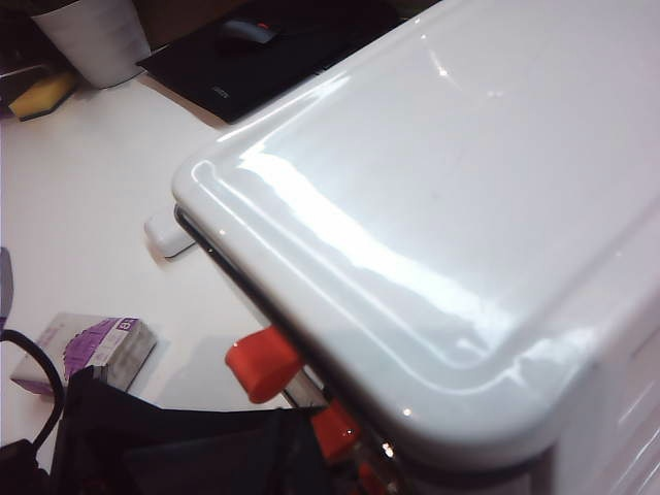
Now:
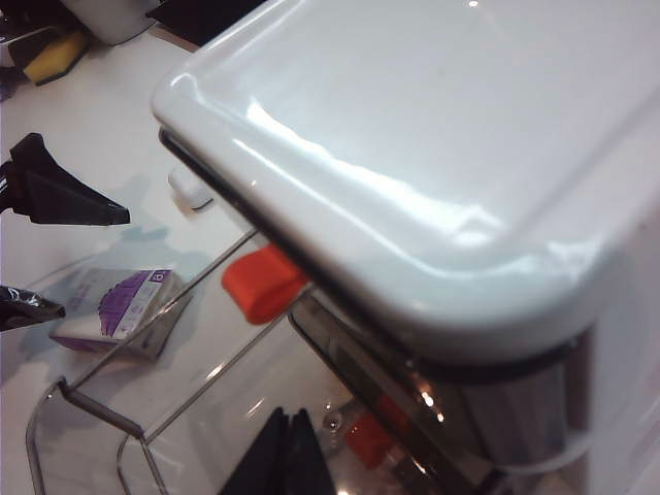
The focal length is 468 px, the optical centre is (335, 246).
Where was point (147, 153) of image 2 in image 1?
[126, 198]
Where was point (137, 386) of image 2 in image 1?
hidden
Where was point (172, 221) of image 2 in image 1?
[144, 268]
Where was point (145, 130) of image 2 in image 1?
[126, 176]
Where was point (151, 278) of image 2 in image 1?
[118, 326]
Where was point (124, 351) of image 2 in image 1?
hidden
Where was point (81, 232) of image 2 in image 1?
[53, 273]
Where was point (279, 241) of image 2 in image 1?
moved
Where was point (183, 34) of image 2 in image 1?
[171, 86]
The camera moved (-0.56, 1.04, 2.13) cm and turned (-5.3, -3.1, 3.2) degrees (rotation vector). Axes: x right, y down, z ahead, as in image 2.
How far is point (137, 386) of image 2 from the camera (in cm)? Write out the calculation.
In image 1: hidden, so can't triangulate
Depth: about 28.2 cm
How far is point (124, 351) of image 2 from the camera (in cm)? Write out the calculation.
In image 1: hidden, so can't triangulate
Depth: about 28.3 cm
